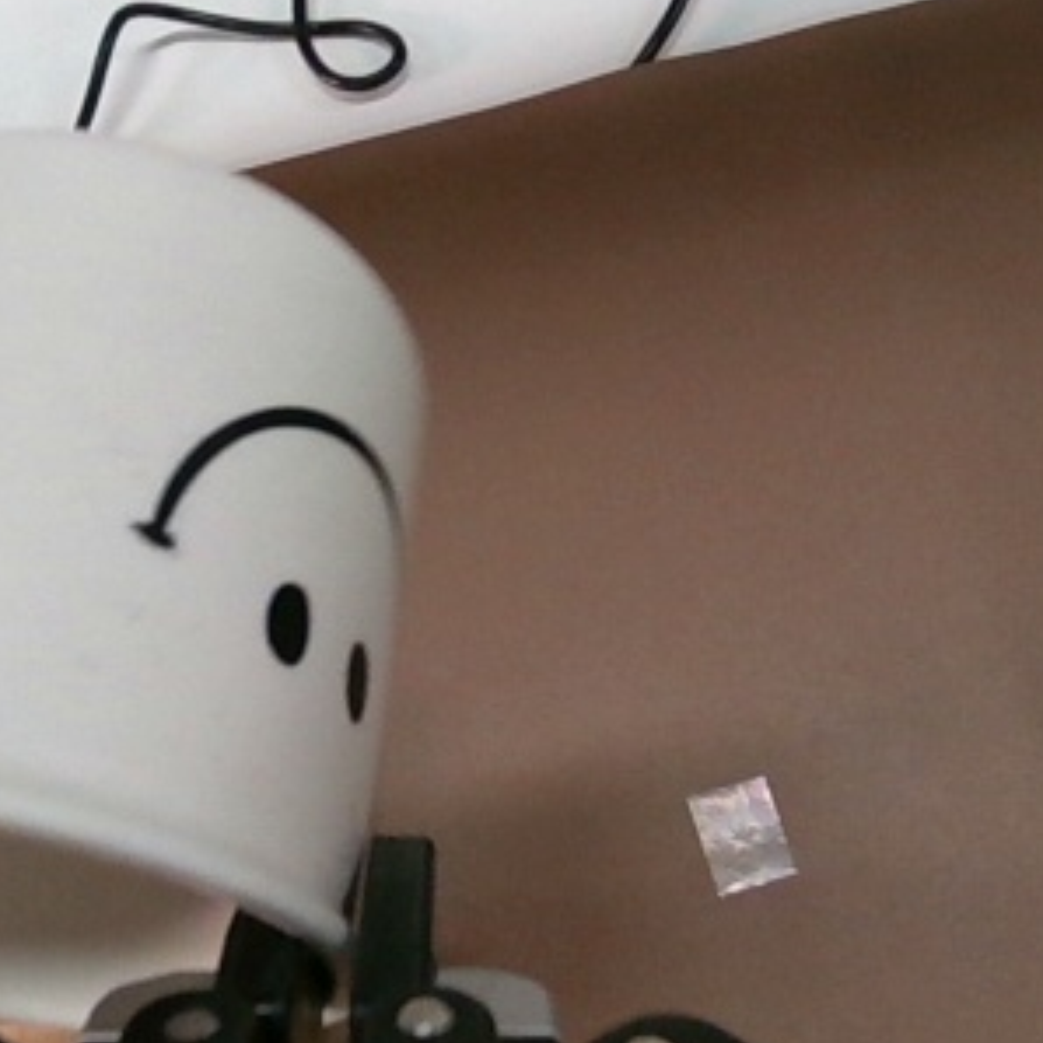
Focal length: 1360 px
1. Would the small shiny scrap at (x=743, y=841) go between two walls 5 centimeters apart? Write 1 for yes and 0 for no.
1
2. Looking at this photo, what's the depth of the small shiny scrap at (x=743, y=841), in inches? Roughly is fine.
about 16 inches
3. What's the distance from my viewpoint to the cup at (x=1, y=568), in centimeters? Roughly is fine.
about 13 centimeters
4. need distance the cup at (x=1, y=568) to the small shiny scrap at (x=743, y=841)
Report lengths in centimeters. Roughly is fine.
about 33 centimeters
